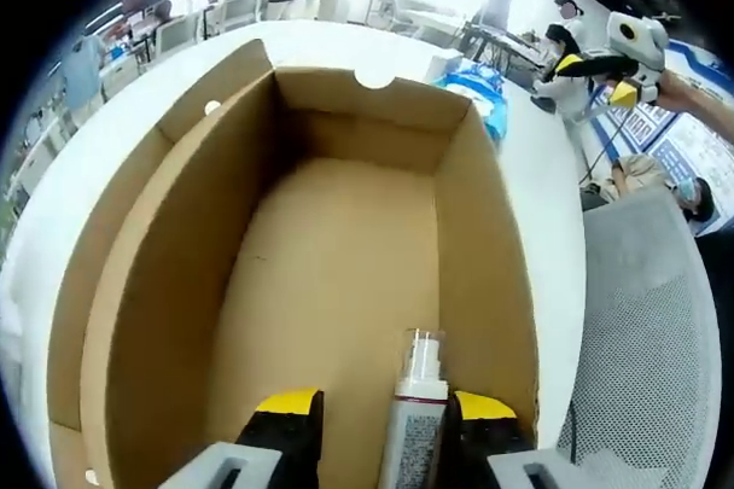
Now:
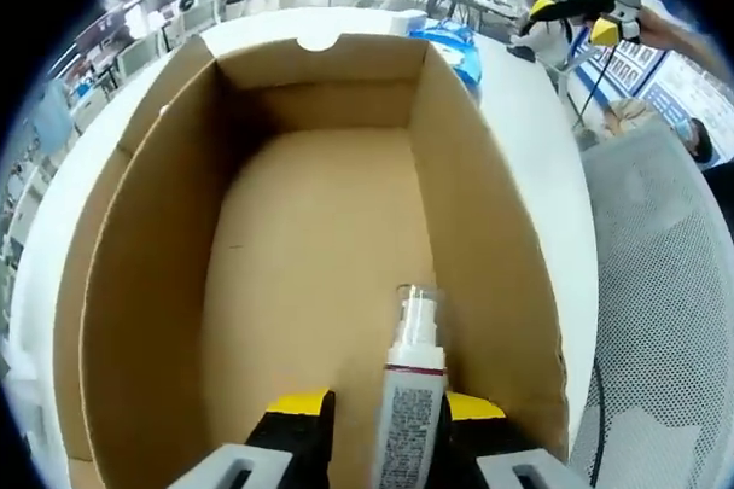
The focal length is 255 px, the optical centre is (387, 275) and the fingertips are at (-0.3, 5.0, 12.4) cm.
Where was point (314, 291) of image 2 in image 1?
[331, 314]
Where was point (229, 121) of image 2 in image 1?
[275, 135]
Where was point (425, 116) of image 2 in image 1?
[453, 171]
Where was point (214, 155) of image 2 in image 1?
[255, 165]
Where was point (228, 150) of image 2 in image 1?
[268, 162]
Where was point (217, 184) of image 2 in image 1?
[252, 194]
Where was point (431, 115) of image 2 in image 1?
[459, 171]
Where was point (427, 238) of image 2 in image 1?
[437, 284]
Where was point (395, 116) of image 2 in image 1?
[425, 164]
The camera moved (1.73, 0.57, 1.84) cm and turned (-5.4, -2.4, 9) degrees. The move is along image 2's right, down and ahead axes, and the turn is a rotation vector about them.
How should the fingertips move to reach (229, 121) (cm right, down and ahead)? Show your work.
Same point in image 1: (275, 135)
Lens distortion: too large to triangulate
Estimated depth ≈ 14.5 cm
Right of the camera ≈ -12.5 cm
Down from the camera ≈ -12.2 cm
Offset = (right, down, depth) − fingertips = (-12.5, -12.2, 14.5) − (-0.3, 5.0, 12.4) = (-12.2, -17.2, 2.1) cm
Would the fingertips close on that exact spot? no
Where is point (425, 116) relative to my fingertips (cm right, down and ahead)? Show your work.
Same point in image 1: (453, 171)
Lens distortion: significant, but it mostly cancels in the depth
With the camera's turn undone = (453, 171) rotated by (5.4, 2.4, -9) degrees = (448, 130)
Disparity in x = 448 − 425 = 23 px
Pixels from centre = 448 − 387 = 61 px
Depth = (focal length × move right − pixels from centre × move ahead) / disparity = (255 × 1.73 − 61 × 1.84) / 23 = (441.15 − 112.24) / 23 = 328.91 / 23 = 14.3 cm
Right of the camera ≈ 2.5 cm
Down from the camera ≈ -10.5 cm
Offset = (right, down, depth) − fingertips = (2.5, -10.5, 14.3) − (-0.3, 5.0, 12.4) = (2.8, -15.5, 1.9) cm
Would the fingertips close on that exact spot? no
